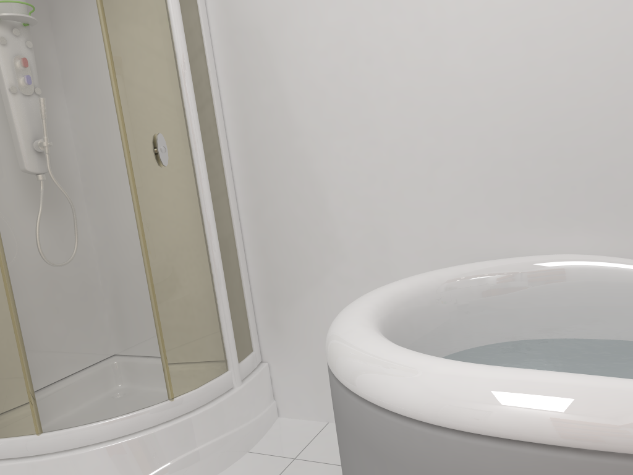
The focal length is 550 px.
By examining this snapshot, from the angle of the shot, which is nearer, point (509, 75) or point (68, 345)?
point (509, 75)

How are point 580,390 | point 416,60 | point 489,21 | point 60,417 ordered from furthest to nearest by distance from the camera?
point 60,417, point 416,60, point 489,21, point 580,390

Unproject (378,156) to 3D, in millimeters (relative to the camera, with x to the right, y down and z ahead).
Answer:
(212, -276, 1875)

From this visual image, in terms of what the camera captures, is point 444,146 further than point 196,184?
No

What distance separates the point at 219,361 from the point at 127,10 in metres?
1.21

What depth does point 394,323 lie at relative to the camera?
1352mm

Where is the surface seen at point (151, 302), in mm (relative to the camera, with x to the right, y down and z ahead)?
(-531, 210, 1768)

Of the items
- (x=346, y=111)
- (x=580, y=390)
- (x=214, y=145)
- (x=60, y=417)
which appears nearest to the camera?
(x=580, y=390)

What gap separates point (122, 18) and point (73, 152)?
101 cm

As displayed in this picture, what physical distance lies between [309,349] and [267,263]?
1.24ft

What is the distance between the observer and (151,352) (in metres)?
2.53

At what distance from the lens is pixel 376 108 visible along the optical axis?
6.07 ft

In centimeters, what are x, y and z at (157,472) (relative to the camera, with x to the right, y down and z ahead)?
(-51, 75, 176)

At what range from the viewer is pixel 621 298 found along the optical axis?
1460 mm

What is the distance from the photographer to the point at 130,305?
2.54m

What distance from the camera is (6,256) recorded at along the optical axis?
87.1 inches

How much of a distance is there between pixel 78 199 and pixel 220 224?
898 millimetres

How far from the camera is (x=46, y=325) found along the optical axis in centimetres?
235

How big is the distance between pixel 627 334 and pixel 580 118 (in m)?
0.62

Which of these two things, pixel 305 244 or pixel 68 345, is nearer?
pixel 305 244

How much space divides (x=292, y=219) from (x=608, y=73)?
113 cm

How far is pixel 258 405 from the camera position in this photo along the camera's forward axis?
2.13m

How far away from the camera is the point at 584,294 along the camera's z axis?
1.51 metres
